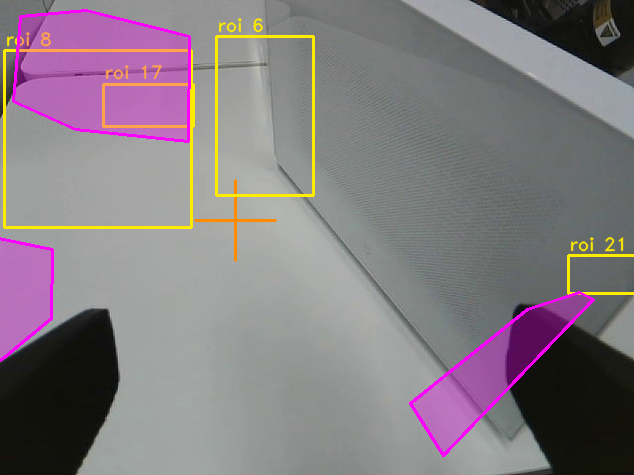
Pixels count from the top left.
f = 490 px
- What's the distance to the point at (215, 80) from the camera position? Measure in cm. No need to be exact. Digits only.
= 65
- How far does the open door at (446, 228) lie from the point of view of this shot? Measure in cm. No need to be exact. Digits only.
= 29
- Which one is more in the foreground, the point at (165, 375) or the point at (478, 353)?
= point at (478, 353)
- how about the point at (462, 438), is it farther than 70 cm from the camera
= nope
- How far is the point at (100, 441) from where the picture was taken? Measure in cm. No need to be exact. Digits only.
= 34
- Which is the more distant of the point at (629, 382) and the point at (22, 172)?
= point at (22, 172)
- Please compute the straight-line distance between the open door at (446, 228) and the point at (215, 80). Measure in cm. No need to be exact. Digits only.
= 45
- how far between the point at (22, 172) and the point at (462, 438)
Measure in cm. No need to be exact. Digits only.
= 50
